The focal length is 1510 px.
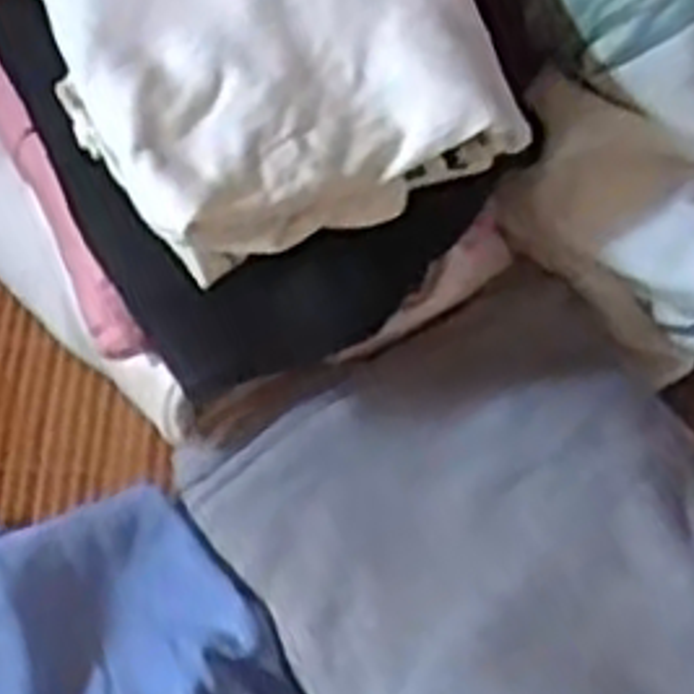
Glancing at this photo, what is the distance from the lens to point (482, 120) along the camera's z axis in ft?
2.094

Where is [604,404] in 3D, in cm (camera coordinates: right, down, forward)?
(11.9, 2.7, 71.9)

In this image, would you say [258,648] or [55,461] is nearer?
[258,648]

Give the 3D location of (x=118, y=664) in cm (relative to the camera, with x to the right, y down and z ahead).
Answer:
(-10.1, 14.0, 66.0)

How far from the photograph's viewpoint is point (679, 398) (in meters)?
0.777

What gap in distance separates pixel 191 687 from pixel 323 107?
25.6 cm

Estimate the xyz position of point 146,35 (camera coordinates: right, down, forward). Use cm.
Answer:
(-8.9, -14.0, 67.1)

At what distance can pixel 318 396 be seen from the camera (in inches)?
28.35

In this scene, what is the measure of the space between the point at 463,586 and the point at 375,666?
2.08 inches

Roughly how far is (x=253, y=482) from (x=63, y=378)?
13.9 cm

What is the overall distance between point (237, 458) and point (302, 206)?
0.136 m

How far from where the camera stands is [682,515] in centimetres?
68.7

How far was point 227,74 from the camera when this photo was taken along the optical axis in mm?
654

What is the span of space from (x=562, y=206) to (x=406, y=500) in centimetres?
16.1

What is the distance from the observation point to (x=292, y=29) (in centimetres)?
66.7

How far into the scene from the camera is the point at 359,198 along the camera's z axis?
64.4 cm

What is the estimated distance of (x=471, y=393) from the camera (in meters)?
0.719

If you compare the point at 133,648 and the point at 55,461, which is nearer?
the point at 133,648

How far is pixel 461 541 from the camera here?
2.230ft

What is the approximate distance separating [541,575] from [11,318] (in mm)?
314

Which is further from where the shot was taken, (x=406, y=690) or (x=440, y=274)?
(x=440, y=274)
